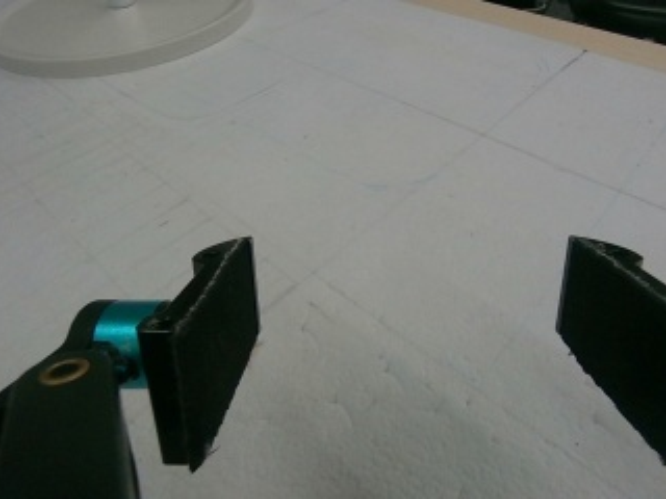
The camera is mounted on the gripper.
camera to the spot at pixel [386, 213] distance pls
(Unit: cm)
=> Estimated at 19.6 centimeters.
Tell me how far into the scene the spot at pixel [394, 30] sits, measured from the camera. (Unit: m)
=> About 0.332 meters from the camera.
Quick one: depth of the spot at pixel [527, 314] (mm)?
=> It's about 154 millimeters away.
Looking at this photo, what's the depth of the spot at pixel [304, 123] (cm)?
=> Looks like 25.3 centimeters.
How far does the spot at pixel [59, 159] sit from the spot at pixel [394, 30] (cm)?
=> They're about 23.8 centimeters apart.
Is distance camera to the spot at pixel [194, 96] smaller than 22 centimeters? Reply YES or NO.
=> NO
